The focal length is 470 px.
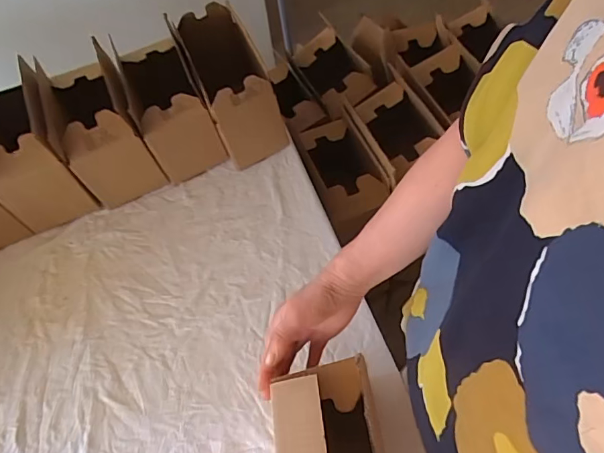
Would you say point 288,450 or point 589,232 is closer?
point 589,232

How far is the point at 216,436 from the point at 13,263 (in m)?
0.449

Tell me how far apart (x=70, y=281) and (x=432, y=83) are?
724 millimetres

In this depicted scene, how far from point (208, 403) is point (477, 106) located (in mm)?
500

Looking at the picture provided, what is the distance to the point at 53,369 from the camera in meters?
0.690

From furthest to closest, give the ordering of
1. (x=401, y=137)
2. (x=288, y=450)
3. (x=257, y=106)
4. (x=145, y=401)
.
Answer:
(x=401, y=137), (x=257, y=106), (x=145, y=401), (x=288, y=450)

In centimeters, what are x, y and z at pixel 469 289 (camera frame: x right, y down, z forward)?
(12.3, 4.5, 33.8)

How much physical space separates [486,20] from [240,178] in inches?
28.36

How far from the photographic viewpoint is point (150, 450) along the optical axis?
24.54 inches

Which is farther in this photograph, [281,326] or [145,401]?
[145,401]

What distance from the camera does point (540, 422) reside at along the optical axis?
0.840ft

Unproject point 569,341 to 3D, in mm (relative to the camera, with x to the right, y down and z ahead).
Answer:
(128, 54, 219)

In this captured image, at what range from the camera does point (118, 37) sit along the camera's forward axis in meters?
1.148

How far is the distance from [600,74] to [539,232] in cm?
8.7

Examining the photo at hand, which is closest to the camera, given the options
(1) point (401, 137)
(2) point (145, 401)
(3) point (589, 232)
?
(3) point (589, 232)

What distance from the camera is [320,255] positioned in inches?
28.71

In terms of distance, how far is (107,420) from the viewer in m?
0.648

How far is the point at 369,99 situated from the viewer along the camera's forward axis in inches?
36.62

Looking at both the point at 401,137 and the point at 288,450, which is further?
the point at 401,137

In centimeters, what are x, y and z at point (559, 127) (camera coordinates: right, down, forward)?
(14.8, -5.7, 25.8)

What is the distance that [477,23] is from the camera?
1.075m

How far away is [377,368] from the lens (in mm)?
625

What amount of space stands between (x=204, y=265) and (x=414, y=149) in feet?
1.360
